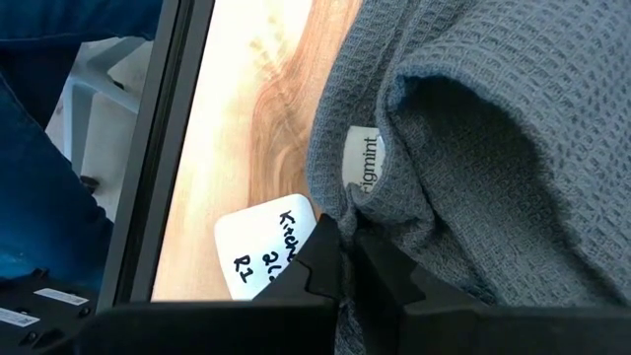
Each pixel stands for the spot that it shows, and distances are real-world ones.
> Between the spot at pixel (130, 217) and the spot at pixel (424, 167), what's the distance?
It comes to 9.5 centimetres.
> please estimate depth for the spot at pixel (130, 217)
I'd say 10.2 centimetres.
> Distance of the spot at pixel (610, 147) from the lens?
8.6 centimetres, roughly.
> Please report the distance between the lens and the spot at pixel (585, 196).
The spot at pixel (585, 196) sits about 8.6 centimetres away.
